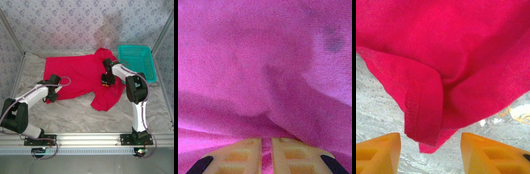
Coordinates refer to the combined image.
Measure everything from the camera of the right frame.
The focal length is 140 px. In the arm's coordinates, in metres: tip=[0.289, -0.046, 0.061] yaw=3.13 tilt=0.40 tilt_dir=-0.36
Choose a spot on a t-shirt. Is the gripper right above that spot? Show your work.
T-shirt: at (423, 120)
Spot straight below the gripper: (436, 130)
Offset right in the picture ~ -0.010 m
Offset up in the picture ~ 0.007 m
Picture right, in the arm's axes = (cos(yaw), sin(yaw)) = (cos(3.13), sin(3.13)) = (-1.000, 0.012)
Picture up, in the arm's axes = (-sin(yaw), cos(yaw)) = (-0.012, -1.000)
Move = offset right * picture right + offset up * picture up = -0.010 * (-1.000, 0.012) + 0.007 * (-0.012, -1.000) = (0.010, -0.007) m
Goal = tip + move = (0.289, -0.046) + (0.010, -0.007) = (0.299, -0.053) m
Length of the move = sqrt(0.010**2 + (-0.007)**2) = 0.012 m
Lined up (within 0.02 m)? 0.012 < 0.02, so yes
